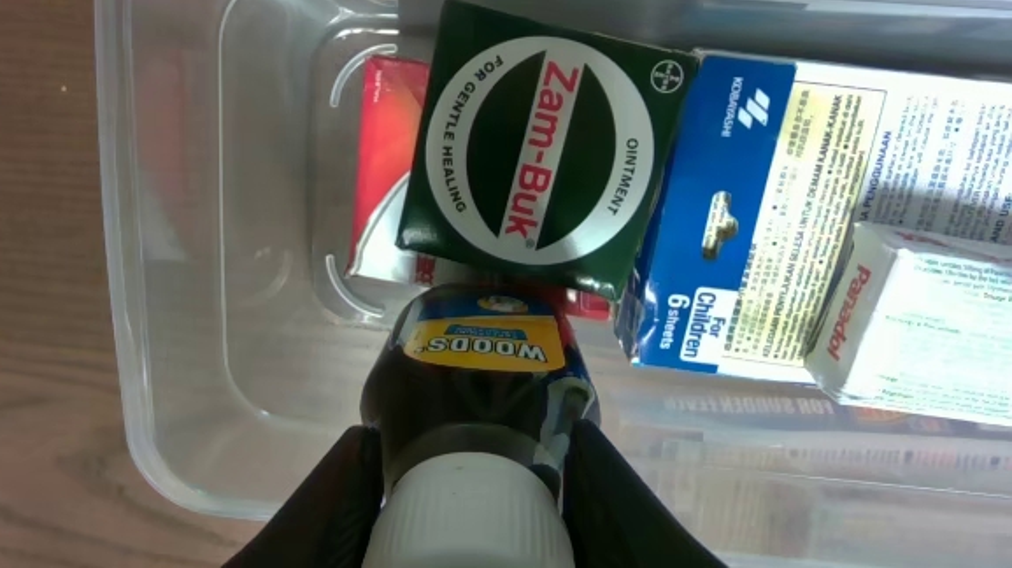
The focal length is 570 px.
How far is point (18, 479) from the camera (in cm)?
25.0
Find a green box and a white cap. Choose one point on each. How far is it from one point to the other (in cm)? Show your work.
Green box: pixel (553, 100), depth ≈ 13.6 cm
White cap: pixel (472, 514), depth ≈ 7.5 cm
Gap in the image plane ≈ 7.4 cm
Depth gap = 13.6 - 7.5 = 6.1 cm
Straight-line distance = √(gap in the image plane² + depth gap²) = √(7.4² + 6.1²) = 9.6 cm
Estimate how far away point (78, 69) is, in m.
0.206
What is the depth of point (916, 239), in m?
0.160
